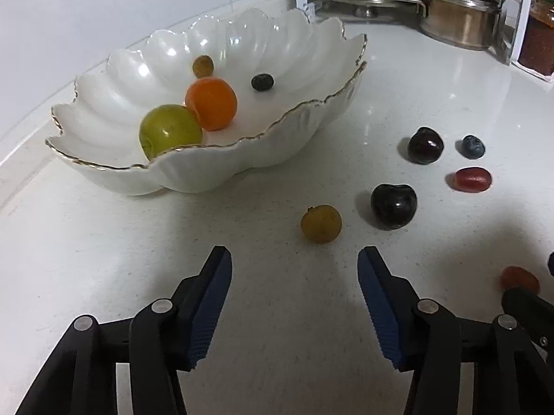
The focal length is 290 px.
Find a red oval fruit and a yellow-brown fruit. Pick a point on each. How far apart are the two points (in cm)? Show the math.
Red oval fruit: at (472, 179), depth: about 17.5 cm
Yellow-brown fruit: at (321, 224), depth: about 15.6 cm
Difference in the image plane: about 11.5 cm
Depth difference = 17.5 - 15.6 = 1.9 cm
Straight-line distance = sqrt(difference in the image plane^2 + depth difference^2) = sqrt(11.5^2 + 1.9^2) = 11.7 cm
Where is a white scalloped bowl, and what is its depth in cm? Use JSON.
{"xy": [298, 138], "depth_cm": 16.8}
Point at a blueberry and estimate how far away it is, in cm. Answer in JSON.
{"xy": [473, 146], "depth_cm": 19.9}
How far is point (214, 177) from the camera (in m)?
0.155
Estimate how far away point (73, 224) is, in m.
0.183
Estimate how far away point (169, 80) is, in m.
0.298
